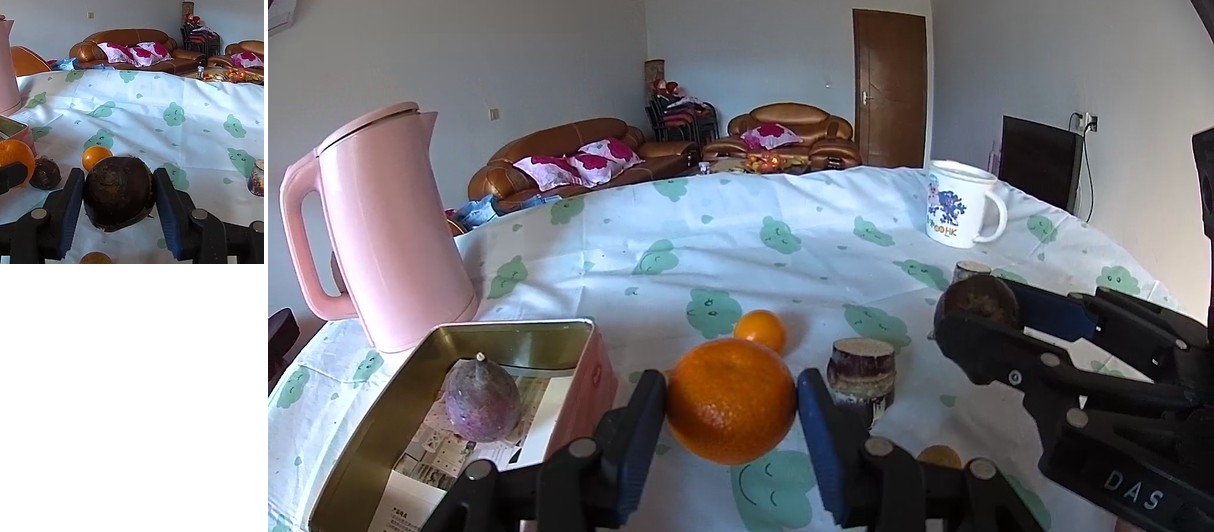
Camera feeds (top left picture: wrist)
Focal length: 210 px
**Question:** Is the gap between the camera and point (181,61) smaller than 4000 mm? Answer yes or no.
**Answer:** Yes.

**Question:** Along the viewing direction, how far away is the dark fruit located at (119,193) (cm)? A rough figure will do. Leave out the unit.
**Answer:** 10

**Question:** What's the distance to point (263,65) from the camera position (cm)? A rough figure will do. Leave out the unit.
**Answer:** 279

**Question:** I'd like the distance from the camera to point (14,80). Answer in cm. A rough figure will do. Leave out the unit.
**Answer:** 42

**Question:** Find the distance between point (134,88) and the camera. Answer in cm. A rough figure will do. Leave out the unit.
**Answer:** 45

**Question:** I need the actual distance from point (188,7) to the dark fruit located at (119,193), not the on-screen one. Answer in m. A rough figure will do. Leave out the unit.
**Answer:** 4.91

